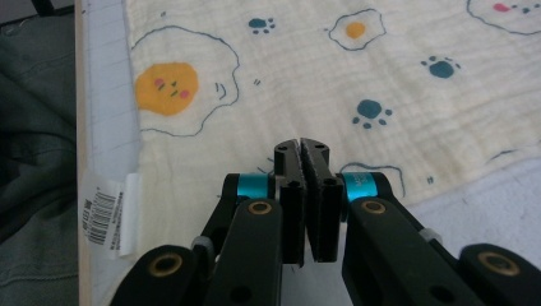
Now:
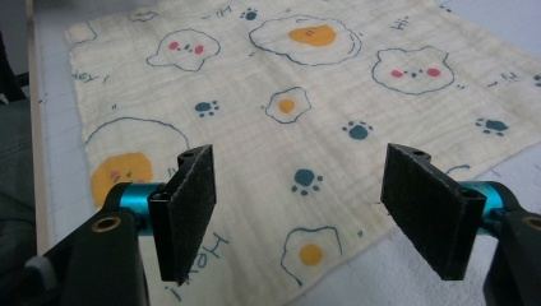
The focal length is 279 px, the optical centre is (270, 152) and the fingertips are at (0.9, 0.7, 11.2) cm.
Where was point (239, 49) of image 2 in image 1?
out of view
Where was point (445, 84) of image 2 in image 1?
out of view
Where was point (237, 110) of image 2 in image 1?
[296, 30]
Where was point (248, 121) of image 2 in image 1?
[307, 43]
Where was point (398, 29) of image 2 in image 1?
out of view
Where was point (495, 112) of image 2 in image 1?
out of view
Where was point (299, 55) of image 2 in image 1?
out of view
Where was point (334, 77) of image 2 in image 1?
[418, 4]
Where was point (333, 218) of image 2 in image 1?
[399, 158]
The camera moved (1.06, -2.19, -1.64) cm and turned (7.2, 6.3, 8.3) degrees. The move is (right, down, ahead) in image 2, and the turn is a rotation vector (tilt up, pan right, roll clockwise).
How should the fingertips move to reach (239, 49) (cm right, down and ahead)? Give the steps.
In image 1: out of view, so can't triangulate
Depth ≈ 22.1 cm
Right of the camera = (x − centre x) × depth / focal length = (239 − 270) × 22.1 / 279 = -2.5 cm
Down from the camera = (y − centre y) × depth / focal length = (49 − 152) × 22.1 / 279 = -8.2 cm
From the fingertips = (right, down, depth) − fingertips = (-2.5, -8.2, 22.1) − (0.9, 0.7, 11.2) = (-3.4, -8.9, 10.9) cm
Between the fingers? no
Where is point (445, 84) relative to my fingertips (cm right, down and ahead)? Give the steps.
In image 1: out of view, so can't triangulate
Depth ≈ 18.4 cm
Right of the camera ≈ 11.7 cm
Down from the camera ≈ -4.5 cm
From the fingertips = (right, down, depth) − fingertips = (11.7, -4.5, 18.4) − (0.9, 0.7, 11.2) = (10.8, -5.2, 7.2) cm
Between the fingers? no
